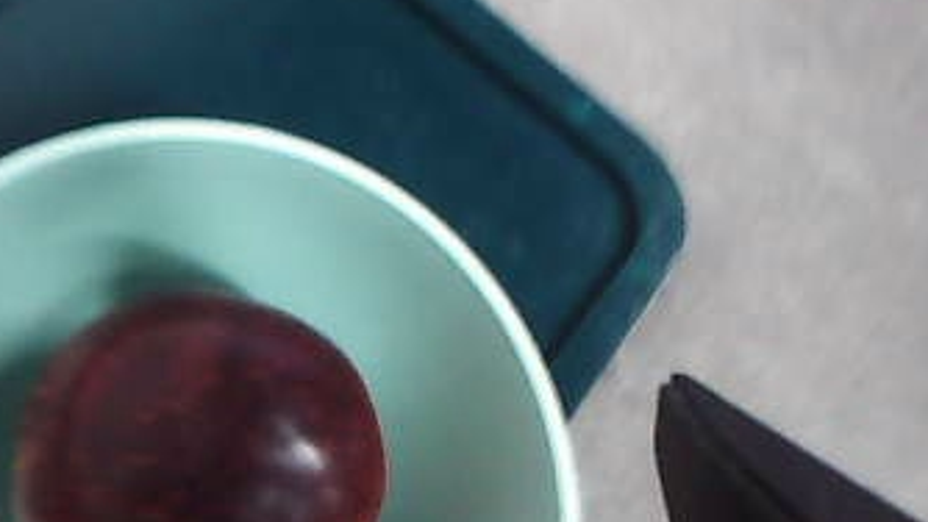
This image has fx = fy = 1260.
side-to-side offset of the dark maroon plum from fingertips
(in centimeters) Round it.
2 cm left.
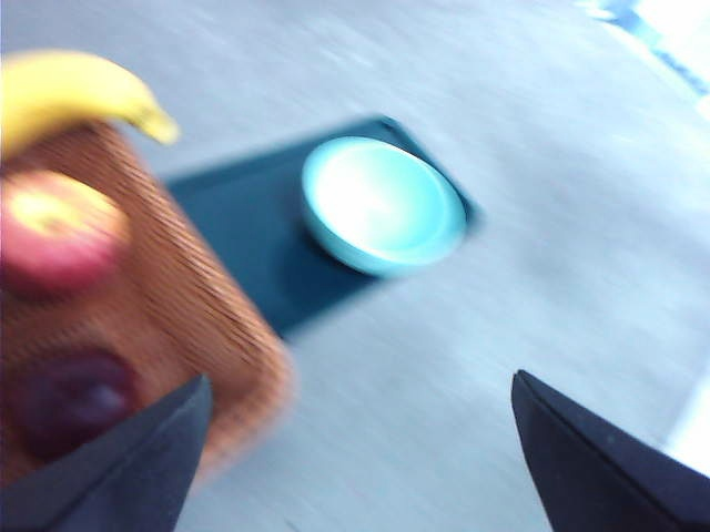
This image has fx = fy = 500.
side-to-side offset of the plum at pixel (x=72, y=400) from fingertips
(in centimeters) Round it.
14 cm left.
